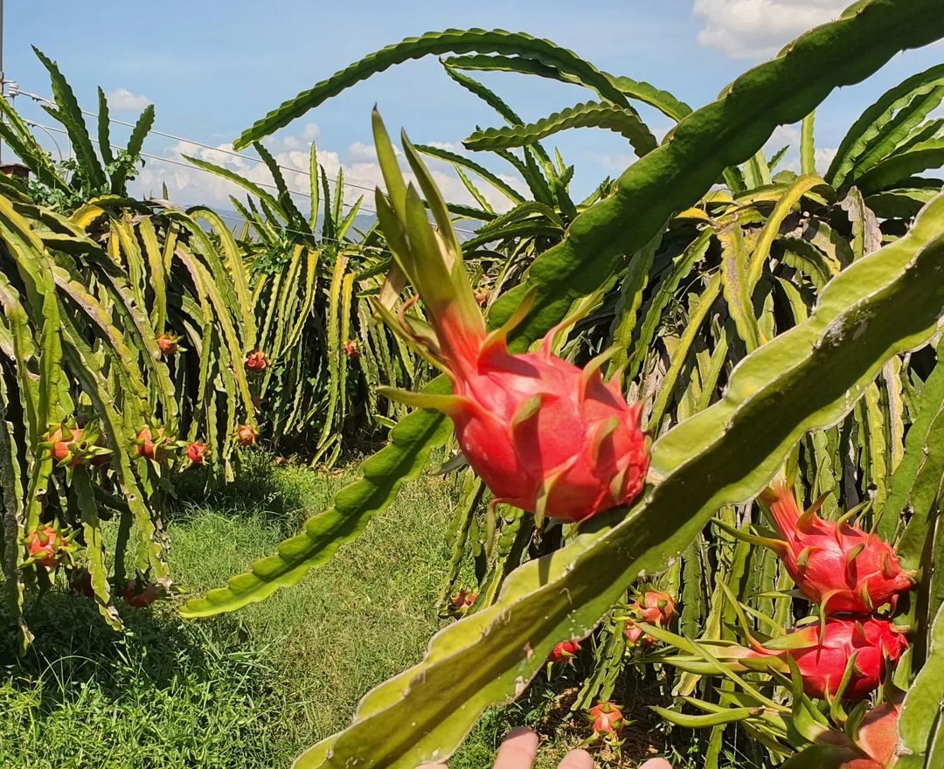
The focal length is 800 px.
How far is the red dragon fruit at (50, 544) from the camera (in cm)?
164.1
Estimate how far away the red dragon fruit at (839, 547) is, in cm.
62.1
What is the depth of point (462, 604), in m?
2.043
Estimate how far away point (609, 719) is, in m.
1.796
